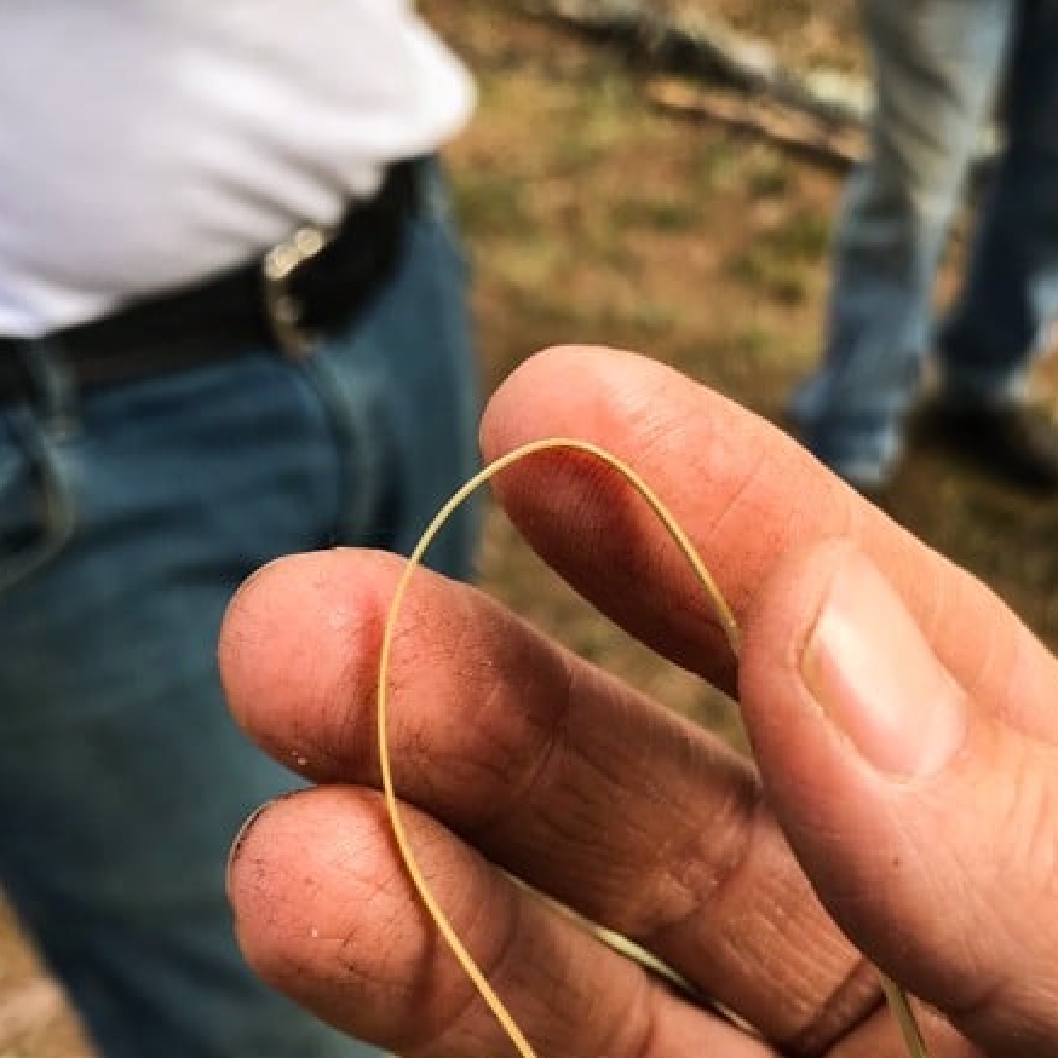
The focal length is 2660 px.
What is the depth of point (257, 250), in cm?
125.6
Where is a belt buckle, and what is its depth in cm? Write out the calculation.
Location: (284, 291)
Endpoints: (284, 354), (294, 231)
Size in the image = sqrt((294 - 284)^2 + (354 - 231)^2) = 123 px
Real size: about 5.9 cm
Distance = focal length * real size / size in the image = 2660 * 5.9 / 123 = 127.6 cm
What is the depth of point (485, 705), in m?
1.13
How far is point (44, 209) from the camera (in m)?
1.18
